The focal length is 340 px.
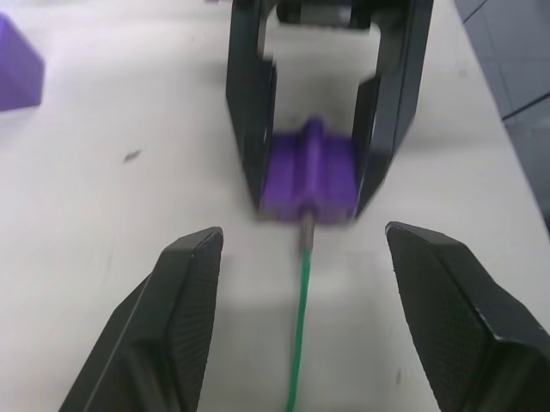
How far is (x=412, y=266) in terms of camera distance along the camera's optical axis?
0.081 meters

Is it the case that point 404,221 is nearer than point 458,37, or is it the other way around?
point 404,221

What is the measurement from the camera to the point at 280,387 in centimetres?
10.5

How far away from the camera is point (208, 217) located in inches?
5.15

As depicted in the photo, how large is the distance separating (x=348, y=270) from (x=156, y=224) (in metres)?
0.074

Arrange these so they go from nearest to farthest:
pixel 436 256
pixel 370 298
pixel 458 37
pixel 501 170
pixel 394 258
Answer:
1. pixel 436 256
2. pixel 394 258
3. pixel 370 298
4. pixel 501 170
5. pixel 458 37

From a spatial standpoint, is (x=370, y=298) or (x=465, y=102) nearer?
(x=370, y=298)

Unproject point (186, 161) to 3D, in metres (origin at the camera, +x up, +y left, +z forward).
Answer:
(0.018, 0.037, 0.142)

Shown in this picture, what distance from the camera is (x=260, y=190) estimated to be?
11.2 centimetres

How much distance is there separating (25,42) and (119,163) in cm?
7.8

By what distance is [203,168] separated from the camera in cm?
14.0

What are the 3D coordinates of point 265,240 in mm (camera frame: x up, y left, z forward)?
(-13, 3, 126)

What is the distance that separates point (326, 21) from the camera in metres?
0.117

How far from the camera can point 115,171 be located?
14.1 cm

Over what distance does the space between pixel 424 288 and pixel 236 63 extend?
0.084 metres

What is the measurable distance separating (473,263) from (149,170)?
0.121 m

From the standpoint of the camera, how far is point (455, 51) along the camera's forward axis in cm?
16.5
